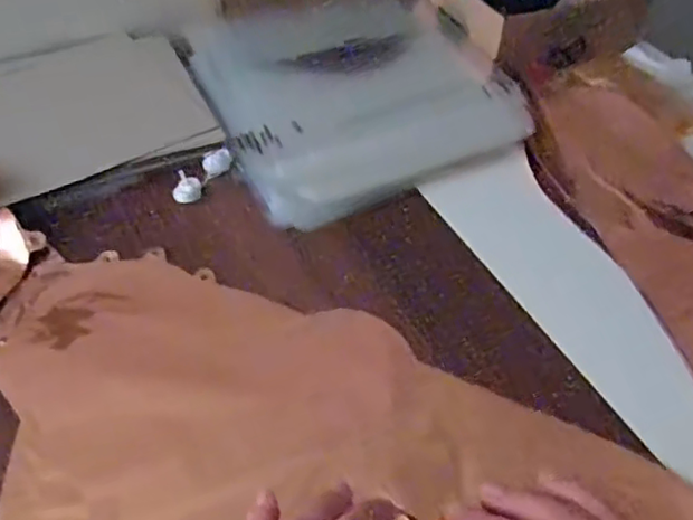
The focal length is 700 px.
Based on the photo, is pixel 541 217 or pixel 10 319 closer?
pixel 10 319

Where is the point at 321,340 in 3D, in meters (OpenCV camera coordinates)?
(-0.016, 0.050, 0.437)

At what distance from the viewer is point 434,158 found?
542mm

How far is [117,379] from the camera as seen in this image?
0.41 metres

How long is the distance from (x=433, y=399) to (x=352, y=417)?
0.05 m

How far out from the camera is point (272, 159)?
0.51 m

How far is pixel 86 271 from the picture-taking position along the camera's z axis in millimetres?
464

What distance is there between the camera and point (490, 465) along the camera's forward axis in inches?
15.04

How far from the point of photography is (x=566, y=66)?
25.17 inches

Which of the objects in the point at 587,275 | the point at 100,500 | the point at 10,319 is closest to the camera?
the point at 100,500

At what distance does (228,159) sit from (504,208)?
214 mm

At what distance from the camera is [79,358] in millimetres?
419

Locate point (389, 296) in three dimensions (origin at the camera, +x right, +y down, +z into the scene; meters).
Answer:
(0.029, 0.024, 0.464)

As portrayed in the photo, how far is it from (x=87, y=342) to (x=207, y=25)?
0.32 meters

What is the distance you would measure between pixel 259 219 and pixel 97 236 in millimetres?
112

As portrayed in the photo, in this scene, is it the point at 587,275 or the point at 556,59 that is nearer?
the point at 587,275

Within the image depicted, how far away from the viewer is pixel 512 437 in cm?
39.4

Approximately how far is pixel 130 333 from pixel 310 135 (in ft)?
0.65

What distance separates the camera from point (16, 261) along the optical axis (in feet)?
1.51

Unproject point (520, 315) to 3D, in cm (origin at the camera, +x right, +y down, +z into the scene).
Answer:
(11.5, 3.7, 46.0)

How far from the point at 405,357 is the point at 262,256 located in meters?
0.12

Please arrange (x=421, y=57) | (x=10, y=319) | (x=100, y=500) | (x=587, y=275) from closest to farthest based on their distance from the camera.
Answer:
(x=100, y=500)
(x=10, y=319)
(x=587, y=275)
(x=421, y=57)
